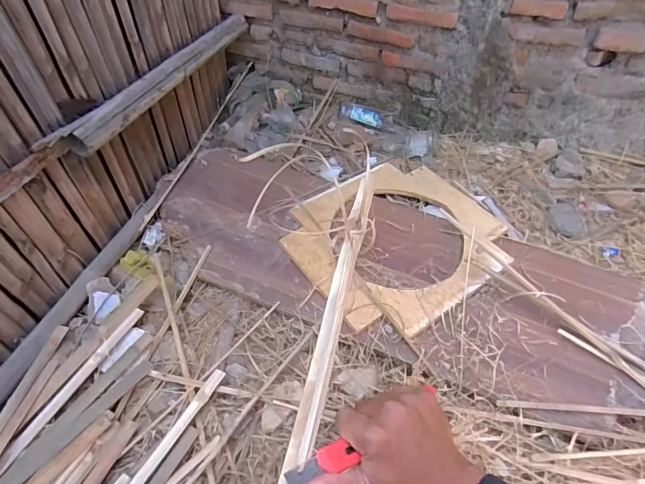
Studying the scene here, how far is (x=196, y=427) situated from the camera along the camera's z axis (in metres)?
0.76

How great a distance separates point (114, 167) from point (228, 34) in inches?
21.01

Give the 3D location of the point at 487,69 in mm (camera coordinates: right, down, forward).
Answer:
(480, -503, 1200)

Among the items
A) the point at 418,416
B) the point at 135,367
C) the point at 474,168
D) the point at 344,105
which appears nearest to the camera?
the point at 418,416

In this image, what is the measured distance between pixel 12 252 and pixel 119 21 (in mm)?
532

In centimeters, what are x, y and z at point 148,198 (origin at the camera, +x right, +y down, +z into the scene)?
(-47.1, -11.8, 112.6)

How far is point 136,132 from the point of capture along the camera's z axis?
40.26 inches

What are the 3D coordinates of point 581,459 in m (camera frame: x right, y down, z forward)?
(0.454, 0.380, 0.719)

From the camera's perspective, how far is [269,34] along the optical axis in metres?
1.36

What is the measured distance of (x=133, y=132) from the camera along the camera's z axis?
101.6cm

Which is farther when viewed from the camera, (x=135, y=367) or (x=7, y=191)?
(x=135, y=367)

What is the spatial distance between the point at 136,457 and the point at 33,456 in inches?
6.31

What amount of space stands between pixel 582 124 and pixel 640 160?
0.737 feet

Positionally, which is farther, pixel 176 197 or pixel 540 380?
pixel 176 197

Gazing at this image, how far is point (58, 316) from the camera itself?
868 millimetres

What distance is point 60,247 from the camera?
34.97 inches

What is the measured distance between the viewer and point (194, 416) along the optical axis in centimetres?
76.2

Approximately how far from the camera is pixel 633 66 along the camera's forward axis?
1121mm

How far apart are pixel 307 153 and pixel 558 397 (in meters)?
0.90

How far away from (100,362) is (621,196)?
1.35 m

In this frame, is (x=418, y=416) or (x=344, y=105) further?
(x=344, y=105)

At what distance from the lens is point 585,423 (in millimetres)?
736

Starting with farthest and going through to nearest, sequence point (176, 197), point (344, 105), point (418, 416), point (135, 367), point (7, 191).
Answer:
point (344, 105), point (176, 197), point (135, 367), point (7, 191), point (418, 416)
